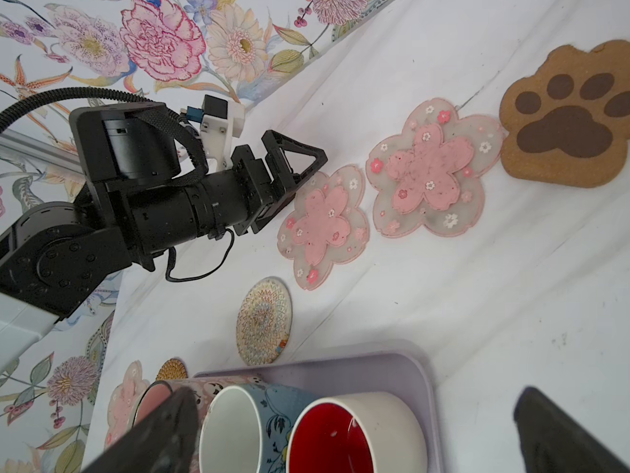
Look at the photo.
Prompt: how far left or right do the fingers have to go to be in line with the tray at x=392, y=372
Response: Right 3.9 cm

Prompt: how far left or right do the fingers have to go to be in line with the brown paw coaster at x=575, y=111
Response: Right 18.9 cm

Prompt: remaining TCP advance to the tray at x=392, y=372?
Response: Around 14.5 cm

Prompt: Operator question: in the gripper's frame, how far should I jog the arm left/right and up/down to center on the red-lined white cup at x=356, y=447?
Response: Right 0.6 cm, down 21.3 cm

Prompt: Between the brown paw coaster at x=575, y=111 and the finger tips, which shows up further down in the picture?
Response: The finger tips

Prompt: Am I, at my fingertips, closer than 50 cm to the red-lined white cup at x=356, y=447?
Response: Yes

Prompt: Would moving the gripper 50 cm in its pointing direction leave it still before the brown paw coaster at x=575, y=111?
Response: No

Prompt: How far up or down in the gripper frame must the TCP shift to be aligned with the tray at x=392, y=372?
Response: Down 16.3 cm

